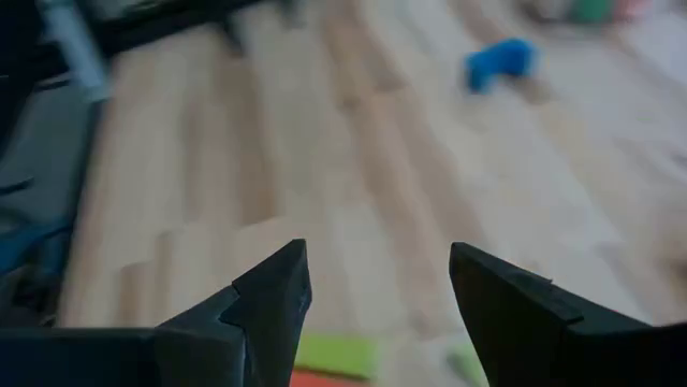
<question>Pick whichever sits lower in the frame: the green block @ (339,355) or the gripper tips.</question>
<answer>the green block @ (339,355)</answer>
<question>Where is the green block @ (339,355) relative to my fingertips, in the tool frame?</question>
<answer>left: 0.7 in; down: 5.6 in; forward: 3.9 in</answer>
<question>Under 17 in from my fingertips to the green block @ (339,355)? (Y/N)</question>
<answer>Y</answer>
